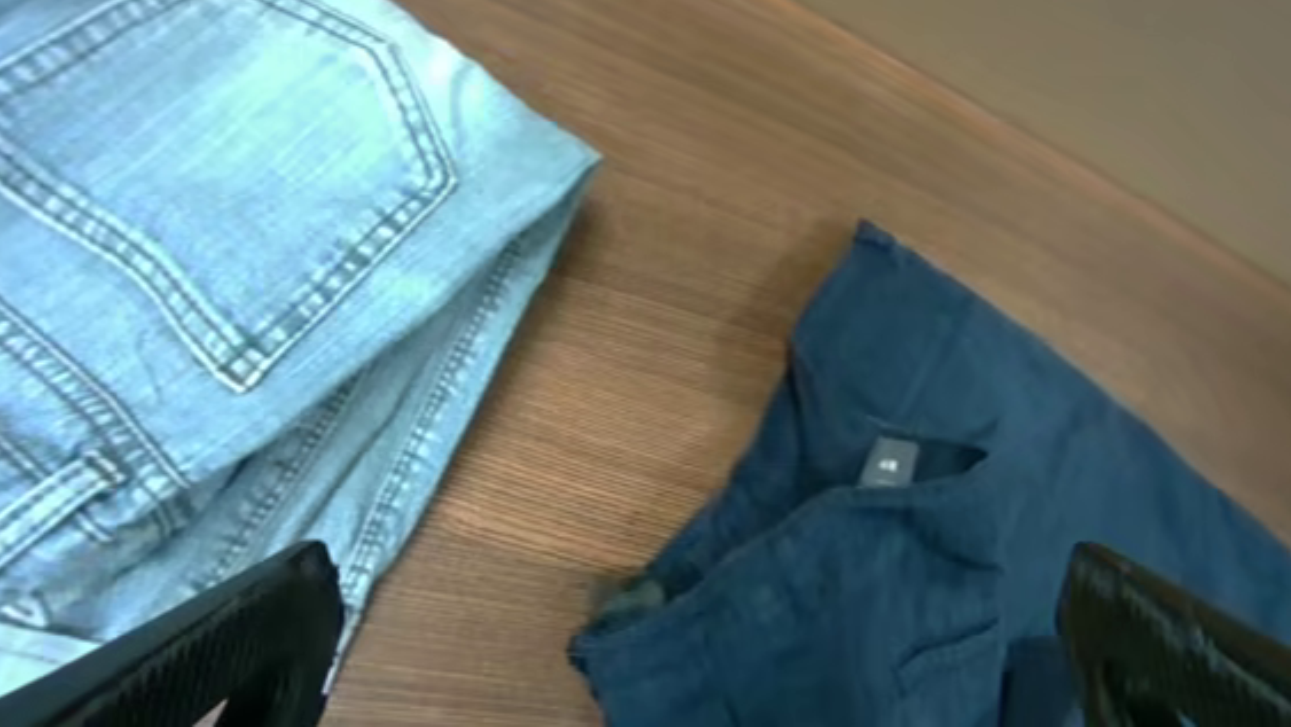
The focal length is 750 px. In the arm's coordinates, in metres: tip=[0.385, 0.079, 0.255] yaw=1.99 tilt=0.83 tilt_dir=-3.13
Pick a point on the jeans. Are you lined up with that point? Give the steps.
Jeans: at (274, 196)
Going straight down, the gripper lands at: (458, 548)
Gap right in the image ≈ -0.085 m
Gap up in the image ≈ 0.122 m
Image right, in the arm's axes = (cos(yaw), sin(yaw)) = (cos(1.99), sin(1.99)) = (-0.407, 0.913)
Image up, in the arm's axes = (-sin(yaw), cos(yaw)) = (-0.913, -0.407)
Move = gap right × image right + gap up × image up = -0.085 × (-0.407, 0.913) + 0.122 × (-0.913, -0.407) = (-0.077, -0.127) m
New position = tip + move = (0.385, 0.079) + (-0.077, -0.127) = (0.308, -0.048) m
Distance to move = √((-0.077)² + (-0.127)²) = 0.149 m
Lined up (within 0.02 m)? 0.149 ≥ 0.02, so no
